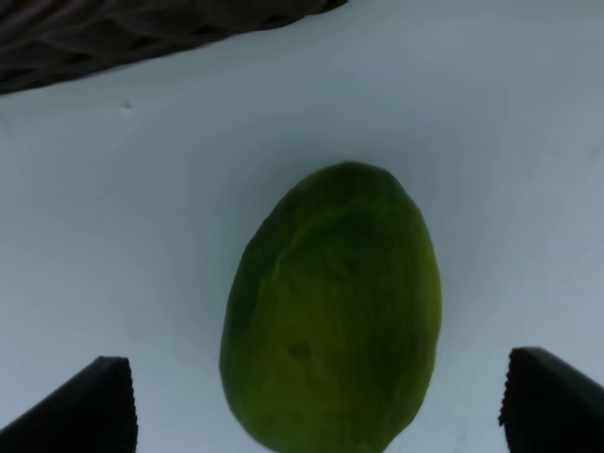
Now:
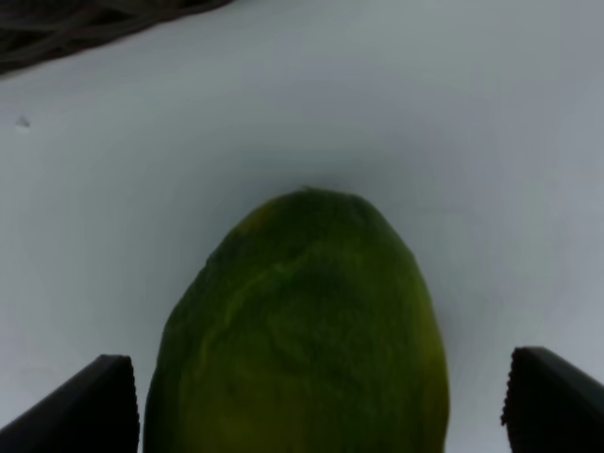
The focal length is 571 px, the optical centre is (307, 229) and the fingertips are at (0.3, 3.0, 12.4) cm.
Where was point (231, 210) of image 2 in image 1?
[283, 180]
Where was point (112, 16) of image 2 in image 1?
[206, 28]
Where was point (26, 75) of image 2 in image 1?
[131, 69]
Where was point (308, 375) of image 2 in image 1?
[347, 284]
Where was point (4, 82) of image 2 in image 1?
[111, 73]
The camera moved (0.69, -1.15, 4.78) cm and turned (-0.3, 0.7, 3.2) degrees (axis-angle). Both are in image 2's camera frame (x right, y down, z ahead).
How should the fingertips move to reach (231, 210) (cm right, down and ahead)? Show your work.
In image 1: (283, 180)
Lens distortion: small
With the camera's turn undone = (283, 180) rotated by (0.3, -0.7, -3.2) degrees = (273, 179)
Disparity in x = 273 - 231 = 42 px
Pixels from centre = 273 - 307 = -34 px
Depth = (focal length * move right - pixels from centre * move ahead) / disparity = (571 * 0.69 - (-34) * 4.78) / 42 = (393.99 - (-162.52)) / 42 = 556.51 / 42 = 13.3 cm
Right of the camera = (x - centre x) * depth / focal length = (231 - 307) * 13.3 / 571 = -1.8 cm
Down from the camera = (y - centre y) * depth / focal length = (210 - 229) * 13.3 / 571 = -0.4 cm
Offset = (right, down, depth) - fingertips = (-1.8, -0.4, 13.3) - (0.3, 3.0, 12.4) = (-2.1, -3.4, 0.9) cm
Is that point where the fingertips would close? no
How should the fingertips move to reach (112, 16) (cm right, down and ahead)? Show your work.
In image 1: (206, 28)
Lens distortion: small
With the camera's turn undone = (206, 28) rotated by (0.3, -0.7, -3.2) degrees = (187, 30)
Disparity in x = 187 - 112 = 75 px
Pixels from centre = 187 - 307 = -120 px
Depth = (focal length * move right - pixels from centre * move ahead) / disparity = (571 * 0.69 - (-120) * 4.78) / 75 = (393.99 - (-573.6)) / 75 = 967.59 / 75 = 12.9 cm
Right of the camera = (x - centre x) * depth / focal length = (112 - 307) * 12.9 / 571 = -4.4 cm
Down from the camera = (y - centre y) * depth / focal length = (16 - 229) * 12.9 / 571 = -4.8 cm
Offset = (right, down, depth) - fingertips = (-4.4, -4.8, 12.9) - (0.3, 3.0, 12.4) = (-4.7, -7.8, 0.5) cm
Is that point where the fingertips would close? no
